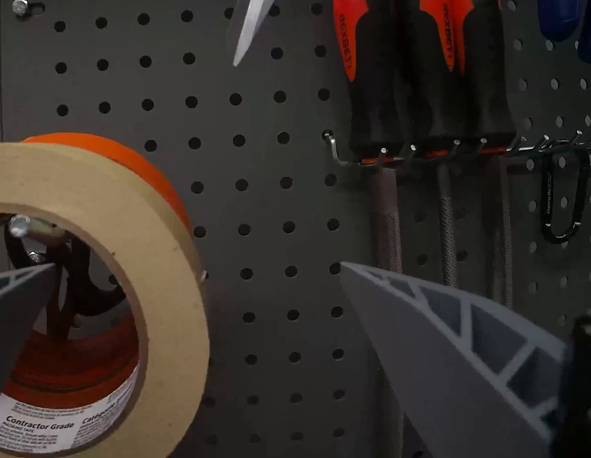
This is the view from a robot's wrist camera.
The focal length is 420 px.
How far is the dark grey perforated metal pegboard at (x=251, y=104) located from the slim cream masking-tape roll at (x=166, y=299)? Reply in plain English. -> The distance separating the dark grey perforated metal pegboard at (x=251, y=104) and the slim cream masking-tape roll at (x=166, y=299) is roughly 0.148 metres.
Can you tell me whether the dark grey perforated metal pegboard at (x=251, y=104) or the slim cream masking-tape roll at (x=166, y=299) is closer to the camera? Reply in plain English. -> Weighing the dark grey perforated metal pegboard at (x=251, y=104) against the slim cream masking-tape roll at (x=166, y=299) for camera distance, the nearer is the slim cream masking-tape roll.
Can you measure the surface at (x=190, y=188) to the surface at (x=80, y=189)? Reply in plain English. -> The vector from the surface at (x=190, y=188) to the surface at (x=80, y=189) has a length of 0.128 metres.
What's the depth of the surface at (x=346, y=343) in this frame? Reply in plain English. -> The camera is separated from the surface at (x=346, y=343) by 0.262 metres.
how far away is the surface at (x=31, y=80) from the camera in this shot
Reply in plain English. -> The surface at (x=31, y=80) lies at roughly 0.205 metres from the camera.
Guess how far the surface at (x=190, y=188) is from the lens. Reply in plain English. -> From the lens, the surface at (x=190, y=188) is about 0.232 metres away.
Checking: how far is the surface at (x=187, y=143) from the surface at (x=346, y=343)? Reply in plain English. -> A straight line from the surface at (x=187, y=143) to the surface at (x=346, y=343) would be 0.148 metres long.
